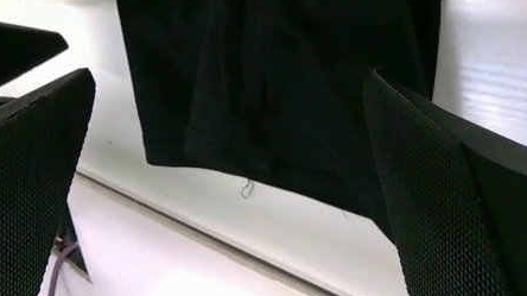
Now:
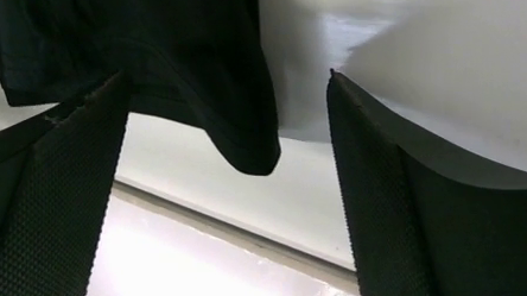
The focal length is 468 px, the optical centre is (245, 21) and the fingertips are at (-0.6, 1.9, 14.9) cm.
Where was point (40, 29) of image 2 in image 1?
[233, 113]
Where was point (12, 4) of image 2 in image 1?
[213, 89]
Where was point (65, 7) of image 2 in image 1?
[255, 98]
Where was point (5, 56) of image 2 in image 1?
[190, 128]
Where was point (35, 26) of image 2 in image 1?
[230, 111]
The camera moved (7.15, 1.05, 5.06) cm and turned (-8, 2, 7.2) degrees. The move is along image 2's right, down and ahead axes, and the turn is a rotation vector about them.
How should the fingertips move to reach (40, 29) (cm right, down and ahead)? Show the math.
Same point in image 1: (233, 113)
Lens distortion: small
Without the rotation = (233, 113) rotated by (8, -2, -7.2) degrees = (224, 49)
Disparity in x = 224 - 40 = 184 px
Pixels from centre = 224 - 245 = -21 px
Depth = (focal length · move right - pixels from centre · move ahead) / disparity = (468 · 7.15 - (-21) · 5.06) / 184 = (3346.2 - (-106.26)) / 184 = 3452.46 / 184 = 18.8 cm
Right of the camera = (x - centre x) · depth / focal length = (40 - 245) · 18.8 / 468 = -8.2 cm
Down from the camera = (y - centre y) · depth / focal length = (29 - 21) · 18.8 / 468 = 0.3 cm
From the fingertips = (right, down, depth) - fingertips = (-8.2, 0.3, 18.8) - (-0.6, 1.9, 14.9) = (-7.6, -1.6, 3.9) cm
Between the fingers? no
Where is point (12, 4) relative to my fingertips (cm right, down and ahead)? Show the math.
Same point in image 1: (213, 89)
Lens distortion: small
Without the rotation = (213, 89) rotated by (8, -2, -7.2) degrees = (202, 28)
Disparity in x = 202 - 12 = 190 px
Pixels from centre = 202 - 245 = -43 px
Depth = (focal length · move right - pixels from centre · move ahead) / disparity = (468 · 7.15 - (-43) · 5.06) / 190 = (3346.2 - (-217.58)) / 190 = 3563.78 / 190 = 18.8 cm
Right of the camera = (x - centre x) · depth / focal length = (12 - 245) · 18.8 / 468 = -9.4 cm
Down from the camera = (y - centre y) · depth / focal length = (4 - 21) · 18.8 / 468 = -0.7 cm
From the fingertips = (right, down, depth) - fingertips = (-9.4, -0.7, 18.8) - (-0.6, 1.9, 14.9) = (-8.8, -2.6, 3.9) cm
Between the fingers? no
